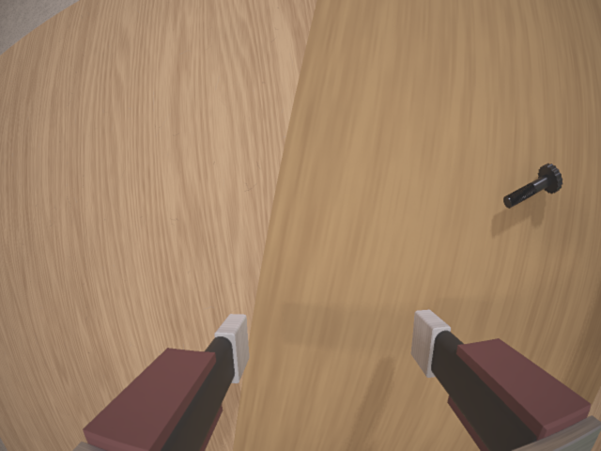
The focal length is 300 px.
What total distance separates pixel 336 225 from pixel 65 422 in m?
0.321

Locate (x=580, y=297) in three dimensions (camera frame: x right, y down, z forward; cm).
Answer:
(21.2, 5.4, 15.7)

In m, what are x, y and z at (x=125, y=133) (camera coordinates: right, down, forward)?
(-0.117, -0.061, 0.174)

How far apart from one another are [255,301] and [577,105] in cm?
27.4

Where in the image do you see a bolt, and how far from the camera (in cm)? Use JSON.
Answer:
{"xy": [546, 180], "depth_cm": 14.4}

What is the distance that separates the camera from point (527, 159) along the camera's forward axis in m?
0.157

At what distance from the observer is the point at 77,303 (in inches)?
7.21

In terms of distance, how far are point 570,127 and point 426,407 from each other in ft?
0.738

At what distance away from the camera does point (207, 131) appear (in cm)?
17.1

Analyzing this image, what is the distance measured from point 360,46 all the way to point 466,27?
81 millimetres

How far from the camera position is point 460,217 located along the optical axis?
0.533ft

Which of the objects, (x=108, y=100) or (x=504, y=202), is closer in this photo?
(x=504, y=202)

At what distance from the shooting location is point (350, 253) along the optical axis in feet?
0.550

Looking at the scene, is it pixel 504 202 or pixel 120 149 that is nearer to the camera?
pixel 504 202

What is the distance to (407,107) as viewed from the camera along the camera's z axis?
0.530ft

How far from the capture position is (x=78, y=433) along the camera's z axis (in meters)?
0.193

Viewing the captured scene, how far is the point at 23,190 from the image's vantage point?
184 millimetres
